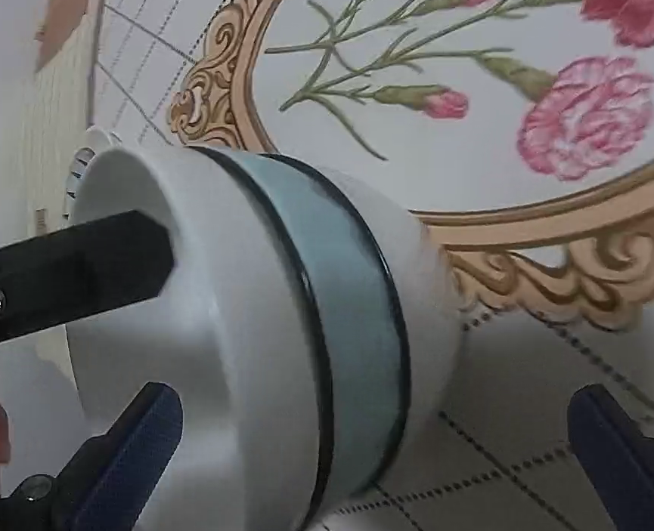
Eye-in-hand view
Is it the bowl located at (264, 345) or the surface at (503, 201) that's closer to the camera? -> bowl located at (264, 345)
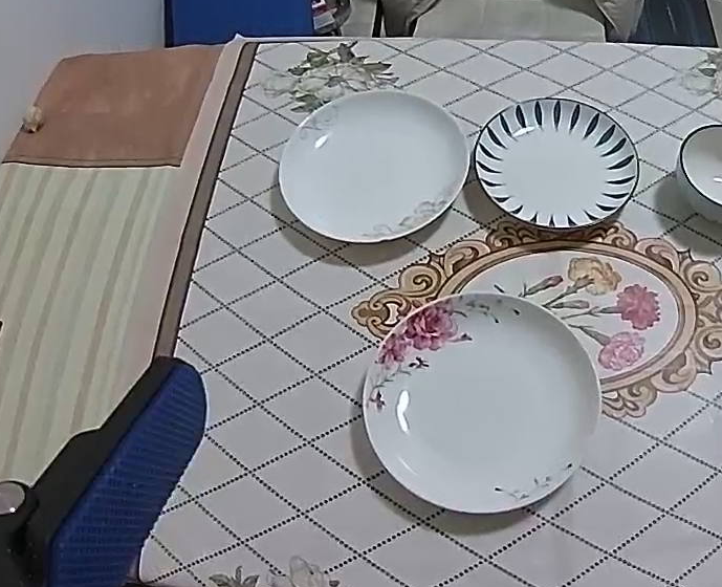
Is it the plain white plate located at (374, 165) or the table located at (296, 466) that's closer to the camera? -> table
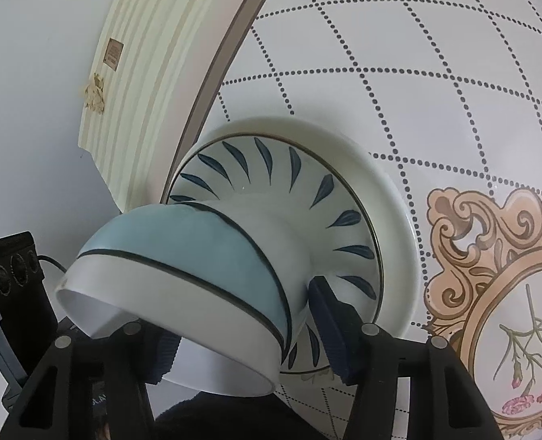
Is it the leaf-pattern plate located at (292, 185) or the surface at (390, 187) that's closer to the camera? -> surface at (390, 187)
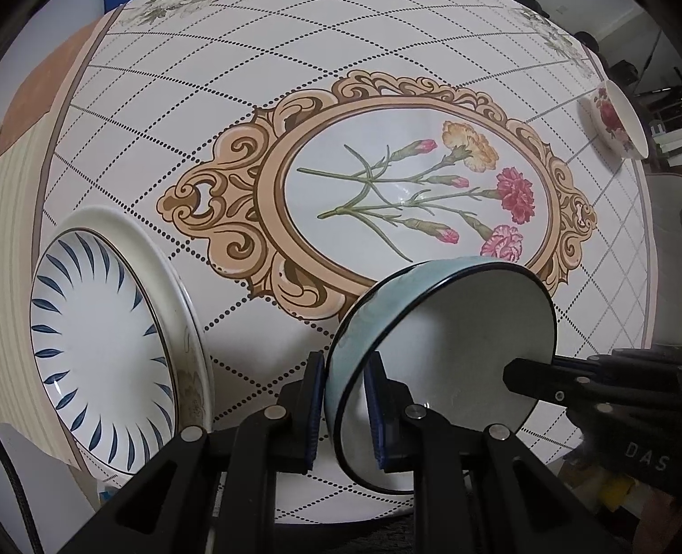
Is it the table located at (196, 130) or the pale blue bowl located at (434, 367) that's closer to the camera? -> pale blue bowl
